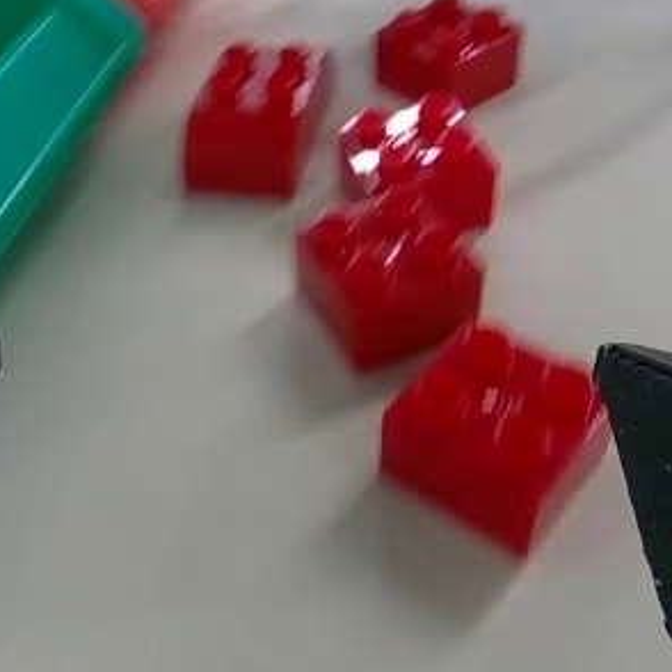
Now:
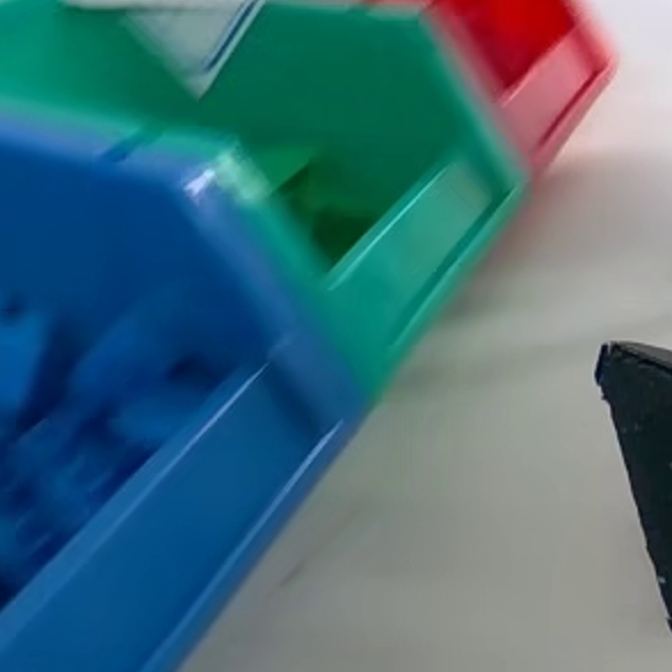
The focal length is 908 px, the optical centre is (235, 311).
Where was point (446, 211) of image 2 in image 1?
[48, 77]
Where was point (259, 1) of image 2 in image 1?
out of view
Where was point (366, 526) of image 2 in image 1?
[24, 428]
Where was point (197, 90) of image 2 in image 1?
out of view
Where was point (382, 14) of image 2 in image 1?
out of view
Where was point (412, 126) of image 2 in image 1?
out of view
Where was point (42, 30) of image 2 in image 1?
out of view
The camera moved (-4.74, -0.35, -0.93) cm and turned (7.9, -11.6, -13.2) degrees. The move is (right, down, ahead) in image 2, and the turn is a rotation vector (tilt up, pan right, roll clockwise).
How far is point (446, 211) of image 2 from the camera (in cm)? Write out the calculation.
Same point in image 1: (48, 77)
Lens distortion: small
Corrected for the turn = (48, 77) rotated by (-7.9, 11.6, 13.2) degrees = (277, 195)
Disparity in x = 277 - 446 = -169 px
Pixels from centre = 277 - 235 = 42 px
Depth = (focal length × move right - pixels from centre × move ahead) / disparity = (908 × (-4.74) - 42 × (-0.93)) / (-169) = (-4303.92 - (-39.06)) / (-169) = -4264.86 / (-169) = 25.2 cm
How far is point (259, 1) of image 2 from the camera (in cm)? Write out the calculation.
Same point in image 1: out of view, so can't triangulate
Estimated depth ≈ 29.2 cm
